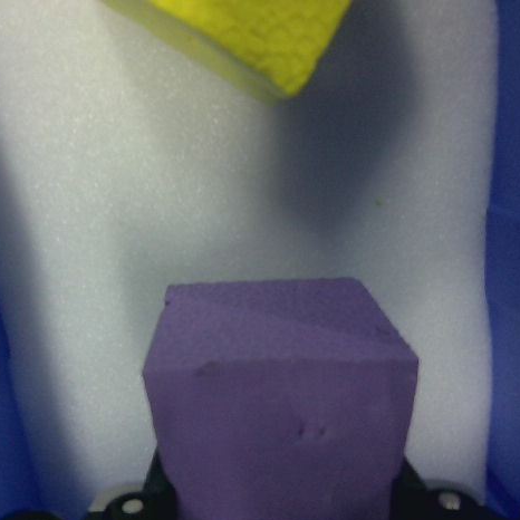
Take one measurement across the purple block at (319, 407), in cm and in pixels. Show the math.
True size: about 5.7 cm
Endpoints: (150, 407), (412, 407)
Apparent size = 412 - 150 = 262 px
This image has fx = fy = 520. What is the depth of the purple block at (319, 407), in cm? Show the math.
Distance = focal length * true size / apparent size = 520 * 5.7 / 262 = 11.3 cm
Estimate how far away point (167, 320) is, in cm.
12.8
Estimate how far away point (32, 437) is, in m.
0.186
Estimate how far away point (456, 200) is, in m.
0.169
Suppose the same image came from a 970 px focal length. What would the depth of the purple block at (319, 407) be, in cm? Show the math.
Distance = focal length * true size / apparent size = 970 * 5.7 / 262 = 21.1 cm
